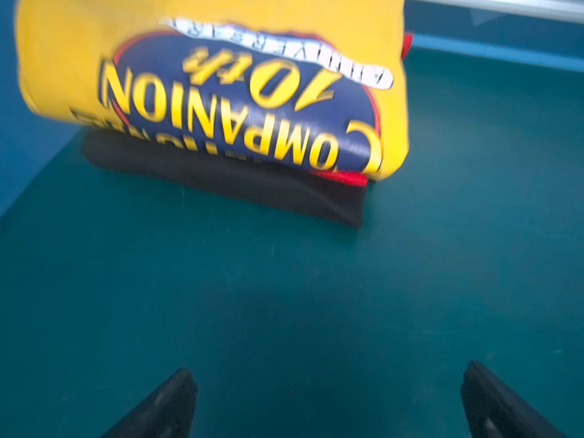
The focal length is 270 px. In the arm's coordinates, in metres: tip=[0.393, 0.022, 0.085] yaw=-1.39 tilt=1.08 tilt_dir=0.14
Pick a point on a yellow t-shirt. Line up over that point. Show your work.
Yellow t-shirt: at (214, 41)
Where the gripper would land: (316, 386)
Gap right in the picture ≈ -0.068 m
Gap up in the picture ≈ 0.165 m
Picture right, in the arm's axes = (cos(yaw), sin(yaw)) = (cos(-1.39), sin(-1.39)) = (0.180, -0.984)
Picture up, in the arm's axes = (-sin(yaw), cos(yaw)) = (0.984, 0.180)
Move = gap right × picture right + gap up × picture up = -0.068 × (0.180, -0.984) + 0.165 × (0.984, 0.180) = (0.150, 0.097) m
New position = tip + move = (0.393, 0.022) + (0.150, 0.097) = (0.543, 0.119) m
Distance to move = √(0.150² + 0.097²) = 0.179 m
Lined up before the move (within 0.02 m)? 0.179 ≥ 0.02, so no
